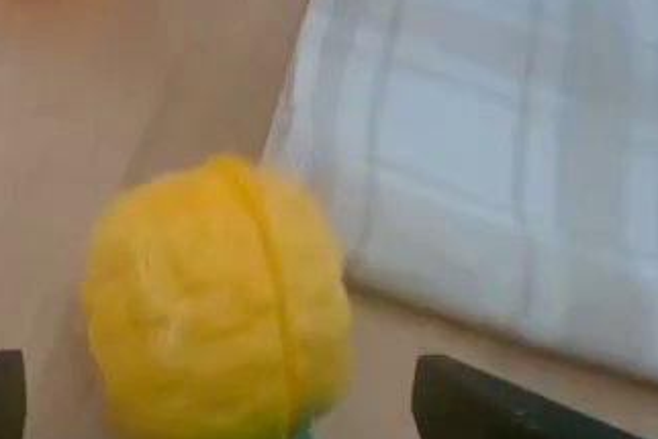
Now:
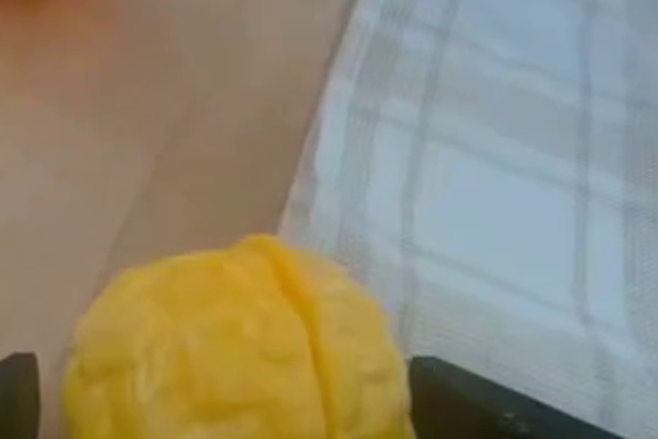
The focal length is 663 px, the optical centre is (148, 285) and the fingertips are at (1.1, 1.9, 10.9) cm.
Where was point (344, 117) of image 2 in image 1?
[318, 50]
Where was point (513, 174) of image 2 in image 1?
[465, 94]
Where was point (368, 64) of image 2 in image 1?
[340, 0]
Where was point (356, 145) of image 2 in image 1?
[329, 75]
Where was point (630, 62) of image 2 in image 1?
out of view
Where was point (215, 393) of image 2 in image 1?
[195, 276]
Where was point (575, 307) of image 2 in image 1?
[510, 205]
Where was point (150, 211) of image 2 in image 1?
[155, 143]
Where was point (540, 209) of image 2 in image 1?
[487, 123]
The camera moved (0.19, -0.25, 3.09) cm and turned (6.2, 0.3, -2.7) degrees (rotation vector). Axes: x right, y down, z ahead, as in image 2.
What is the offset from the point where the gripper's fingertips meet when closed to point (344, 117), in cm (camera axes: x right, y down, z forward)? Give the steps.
Match in image 1: (318, 50)
Lens distortion: small
Without the rotation = (318, 50) rotated by (-6.2, -0.3, 2.7) degrees = (318, 136)
Shift in x = 318 - 344 = -26 px
Pixels from centre = 318 - 148 = 170 px
Depth = (focal length * move right - pixels from centre * move ahead) / shift = (663 * 0.19 - 170 * 3.09) / (-26) = (125.97 - 525.3) / (-26) = -399.33 / (-26) = 15.4 cm
Right of the camera = (x - centre x) * depth / focal length = (344 - 148) * 15.4 / 663 = 4.6 cm
Down from the camera = (y - centre y) * depth / focal length = (117 - 285) * 15.4 / 663 = -3.9 cm
From the fingertips = (right, down, depth) - fingertips = (4.6, -3.9, 15.4) - (1.1, 1.9, 10.9) = (3.5, -5.8, 4.5) cm
If I closed now, would that point be between the fingertips? no
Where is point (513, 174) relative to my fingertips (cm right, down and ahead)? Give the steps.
Match in image 1: (465, 94)
Lens distortion: small
Without the rotation = (465, 94) rotated by (-6.2, -0.3, 2.7) degrees = (460, 184)
Shift in x = 460 - 513 = -53 px
Pixels from centre = 460 - 148 = 312 px
Depth = (focal length * move right - pixels from centre * move ahead) / shift = (663 * 0.19 - 312 * 3.09) / (-53) = (125.97 - 964.08) / (-53) = -838.11 / (-53) = 15.8 cm
Right of the camera = (x - centre x) * depth / focal length = (513 - 148) * 15.8 / 663 = 8.7 cm
Down from the camera = (y - centre y) * depth / focal length = (174 - 285) * 15.8 / 663 = -2.6 cm
From the fingertips = (right, down, depth) - fingertips = (8.7, -2.6, 15.8) - (1.1, 1.9, 10.9) = (7.6, -4.5, 4.9) cm
If I closed now, would that point be between the fingertips? no
